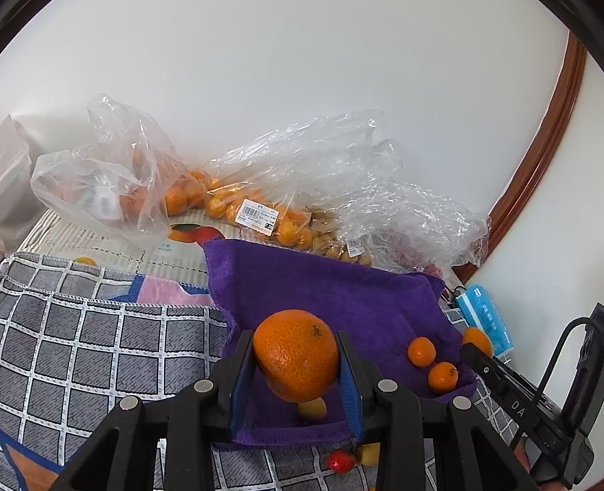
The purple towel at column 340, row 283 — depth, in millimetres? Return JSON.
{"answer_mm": 339}
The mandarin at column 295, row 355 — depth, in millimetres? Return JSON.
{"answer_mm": 88}
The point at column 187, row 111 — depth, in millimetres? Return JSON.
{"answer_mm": 326}
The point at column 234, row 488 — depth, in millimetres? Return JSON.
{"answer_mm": 114}
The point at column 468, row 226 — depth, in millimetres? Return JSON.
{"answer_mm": 296}
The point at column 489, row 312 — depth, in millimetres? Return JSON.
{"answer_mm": 376}
